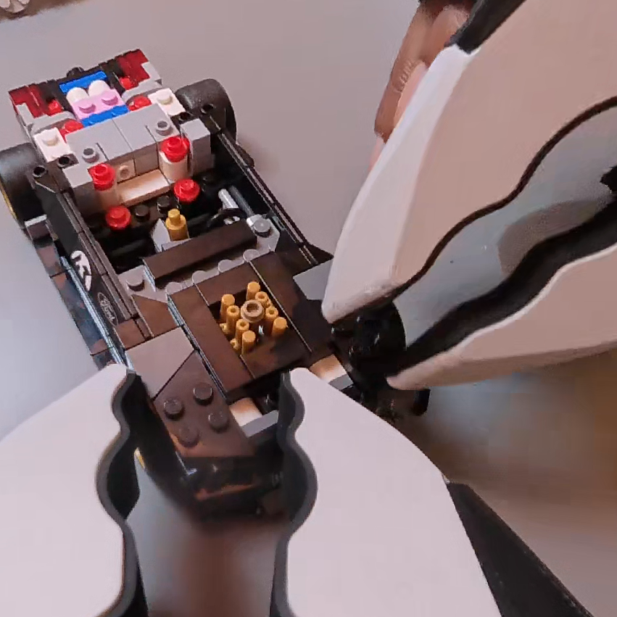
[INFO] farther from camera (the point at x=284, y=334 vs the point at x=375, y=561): point at x=284, y=334
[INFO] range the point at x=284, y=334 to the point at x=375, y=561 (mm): 81
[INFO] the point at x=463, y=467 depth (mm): 170
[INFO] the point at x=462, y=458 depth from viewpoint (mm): 172
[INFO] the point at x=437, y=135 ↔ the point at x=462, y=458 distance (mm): 94
